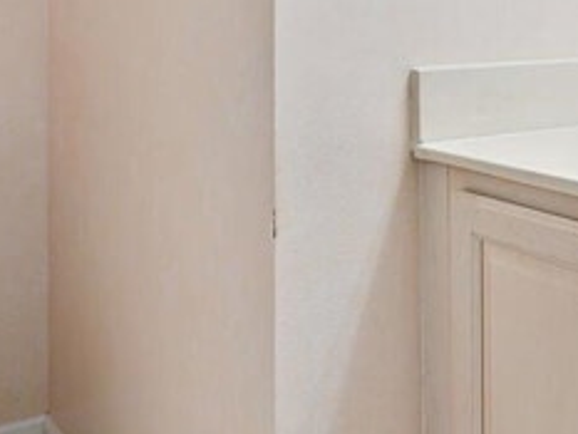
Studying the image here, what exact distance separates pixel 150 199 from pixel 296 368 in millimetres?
448

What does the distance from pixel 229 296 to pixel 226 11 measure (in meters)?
0.38

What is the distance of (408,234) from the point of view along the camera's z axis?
1.19 metres

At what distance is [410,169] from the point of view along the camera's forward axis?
1.18 metres

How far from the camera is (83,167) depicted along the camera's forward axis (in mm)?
1753

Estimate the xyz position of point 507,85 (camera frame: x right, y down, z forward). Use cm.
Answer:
(32, -19, 122)

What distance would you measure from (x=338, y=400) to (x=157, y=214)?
1.44 feet

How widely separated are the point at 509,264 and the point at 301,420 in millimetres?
330

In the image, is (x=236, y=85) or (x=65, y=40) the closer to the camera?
(x=236, y=85)

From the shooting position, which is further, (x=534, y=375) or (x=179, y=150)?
(x=179, y=150)

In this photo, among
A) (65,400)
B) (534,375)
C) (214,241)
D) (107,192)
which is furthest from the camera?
(65,400)

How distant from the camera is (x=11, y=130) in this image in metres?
1.94

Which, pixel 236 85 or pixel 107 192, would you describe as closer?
pixel 236 85

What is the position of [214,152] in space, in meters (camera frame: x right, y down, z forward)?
(-0.10, -0.09, 1.20)

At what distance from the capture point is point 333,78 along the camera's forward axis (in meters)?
1.09

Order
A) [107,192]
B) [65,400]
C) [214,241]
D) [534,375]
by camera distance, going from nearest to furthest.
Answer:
[534,375] → [214,241] → [107,192] → [65,400]

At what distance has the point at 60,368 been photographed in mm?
1964

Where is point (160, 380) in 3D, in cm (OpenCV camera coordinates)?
(-20, 25, 143)

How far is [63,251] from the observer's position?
75.2 inches

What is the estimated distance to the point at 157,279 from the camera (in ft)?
4.65

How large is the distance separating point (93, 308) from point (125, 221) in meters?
0.27

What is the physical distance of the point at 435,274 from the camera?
1184 millimetres

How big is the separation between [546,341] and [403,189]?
284 millimetres
